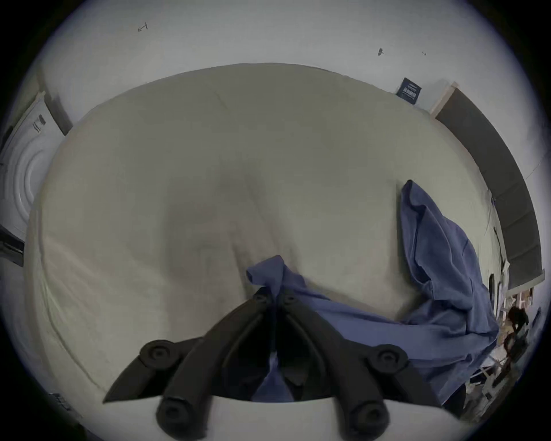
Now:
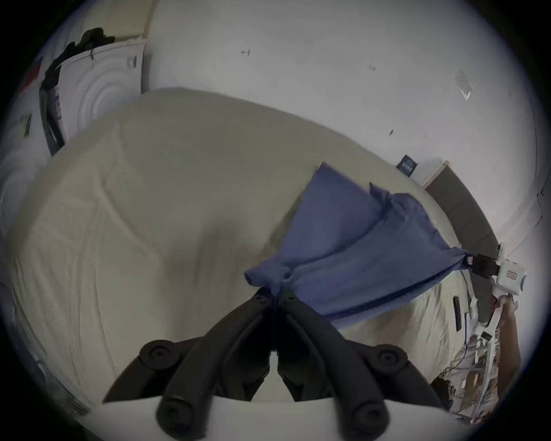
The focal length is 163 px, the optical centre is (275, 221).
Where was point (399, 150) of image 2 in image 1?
[395, 75]
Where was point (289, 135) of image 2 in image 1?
[209, 106]
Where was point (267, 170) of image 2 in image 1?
[150, 228]
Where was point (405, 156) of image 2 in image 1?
[405, 79]
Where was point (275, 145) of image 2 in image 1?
[175, 145]
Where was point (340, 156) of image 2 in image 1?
[311, 104]
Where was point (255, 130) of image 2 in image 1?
[151, 131]
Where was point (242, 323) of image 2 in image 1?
on the gripper
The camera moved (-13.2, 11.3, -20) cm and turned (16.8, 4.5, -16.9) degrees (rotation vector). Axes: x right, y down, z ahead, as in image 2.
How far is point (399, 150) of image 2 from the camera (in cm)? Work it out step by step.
Same point in image 1: (395, 75)
Lens distortion: too large to triangulate
Estimated depth ≈ 85.3 cm
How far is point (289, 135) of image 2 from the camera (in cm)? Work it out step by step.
Same point in image 1: (209, 106)
Lens distortion: too large to triangulate
Estimated depth ≈ 48.8 cm
